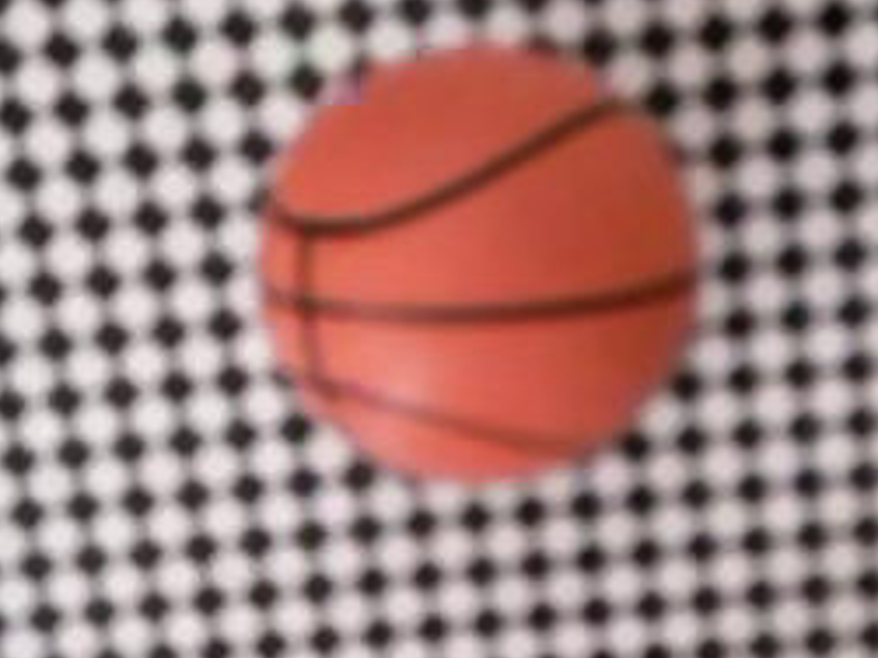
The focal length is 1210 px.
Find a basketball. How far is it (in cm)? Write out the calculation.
Position in the image: (484, 264)
Opposite edges: (260, 262), (694, 262)
Size in pixels = 694 − 260 = 434 px
Actual size ≈ 5.6 cm
Distance = focal length × actual size ÷ size in pixels = 1210 × 5.6 ÷ 434 = 15.6 cm
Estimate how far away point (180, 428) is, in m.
0.21
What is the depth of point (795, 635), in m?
0.22
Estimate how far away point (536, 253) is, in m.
0.14
